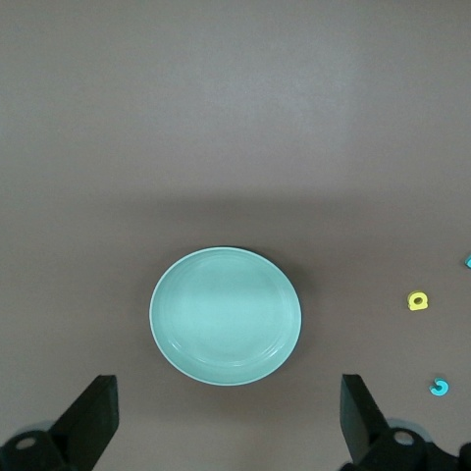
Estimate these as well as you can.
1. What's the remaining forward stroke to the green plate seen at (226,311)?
0.346 metres.
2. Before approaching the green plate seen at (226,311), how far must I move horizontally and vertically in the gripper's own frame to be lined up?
Left: 0.028 metres, then down: 0.065 metres.
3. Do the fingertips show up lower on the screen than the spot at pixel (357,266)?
Yes.
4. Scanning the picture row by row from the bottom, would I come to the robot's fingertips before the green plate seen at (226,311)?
Yes.
